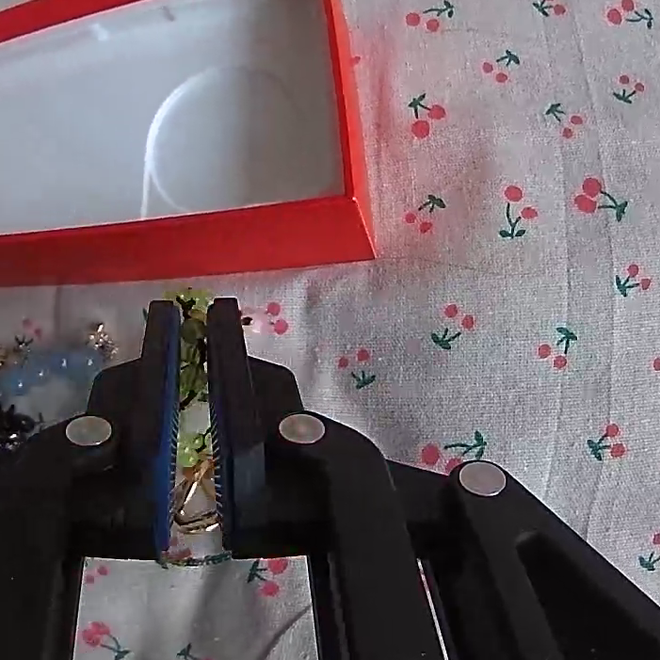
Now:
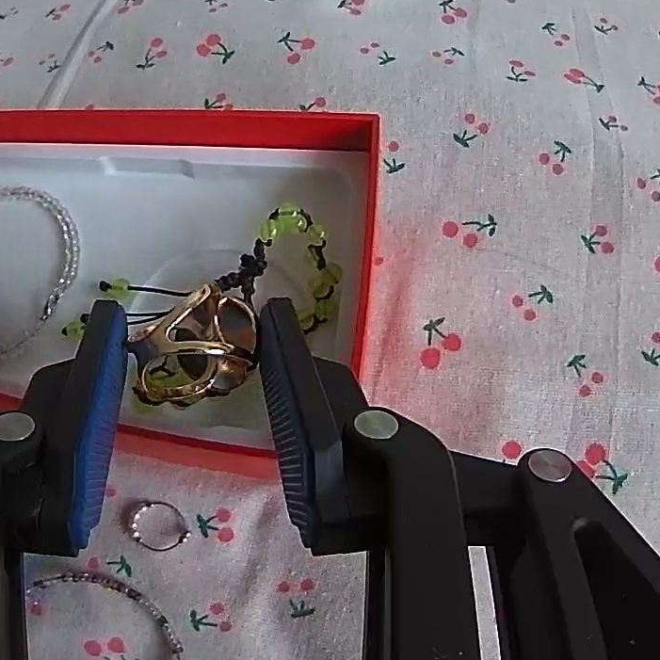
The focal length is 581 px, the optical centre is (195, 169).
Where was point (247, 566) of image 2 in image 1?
[307, 351]
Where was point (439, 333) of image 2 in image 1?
[423, 107]
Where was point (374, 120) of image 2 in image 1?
out of view
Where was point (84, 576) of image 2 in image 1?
hidden
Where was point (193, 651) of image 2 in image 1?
hidden
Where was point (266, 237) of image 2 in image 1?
moved
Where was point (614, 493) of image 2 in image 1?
[619, 220]
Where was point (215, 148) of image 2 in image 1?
out of view
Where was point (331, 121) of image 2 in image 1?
out of view
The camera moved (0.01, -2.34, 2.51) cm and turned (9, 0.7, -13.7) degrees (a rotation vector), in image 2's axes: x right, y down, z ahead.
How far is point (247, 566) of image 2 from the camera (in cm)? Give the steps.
Same point in image 1: (307, 351)
Lens distortion: too large to triangulate
Depth ≈ 13.6 cm
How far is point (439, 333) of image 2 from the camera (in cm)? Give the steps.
Same point in image 1: (423, 107)
Lens distortion: too large to triangulate
Depth ≈ 16.2 cm
